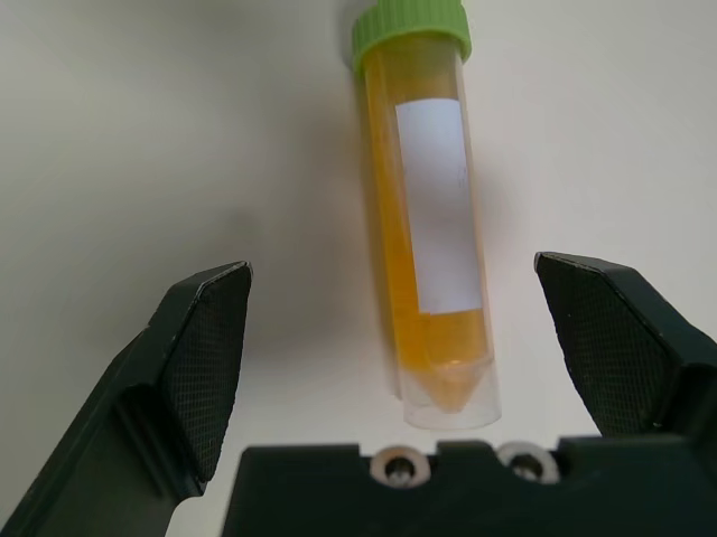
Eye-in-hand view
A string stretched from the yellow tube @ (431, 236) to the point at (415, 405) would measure 5.2 cm.
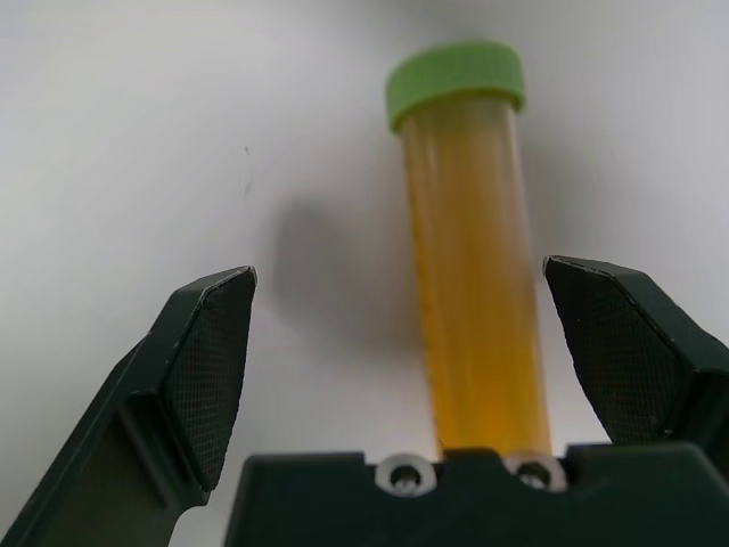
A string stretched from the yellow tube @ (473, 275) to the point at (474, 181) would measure 1.8 cm.
